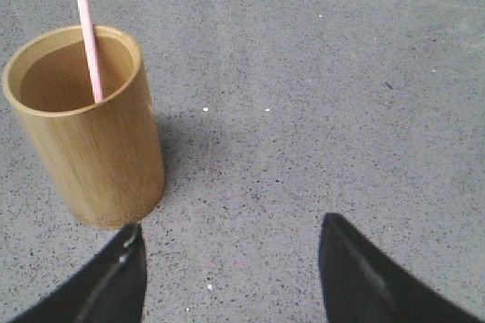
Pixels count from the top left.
1. Suppose the picture is shown in a mirror. Does the bamboo holder seen at (90,135) then appear on the right? Answer in JSON.
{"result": "yes"}
2. Would swinging the camera right bring the bamboo holder seen at (90,135) closer to the middle of the image? Answer in JSON.
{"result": "no"}
